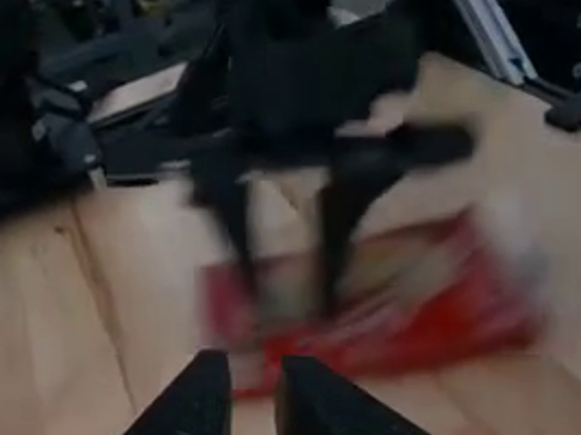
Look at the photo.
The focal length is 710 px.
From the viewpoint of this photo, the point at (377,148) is 35 cm away.
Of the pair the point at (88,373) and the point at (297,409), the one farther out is the point at (88,373).
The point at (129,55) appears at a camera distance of 326 cm.
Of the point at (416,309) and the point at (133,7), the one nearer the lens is the point at (416,309).
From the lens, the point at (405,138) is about 36 cm away.
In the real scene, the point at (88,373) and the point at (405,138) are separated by 21 cm, point to point.
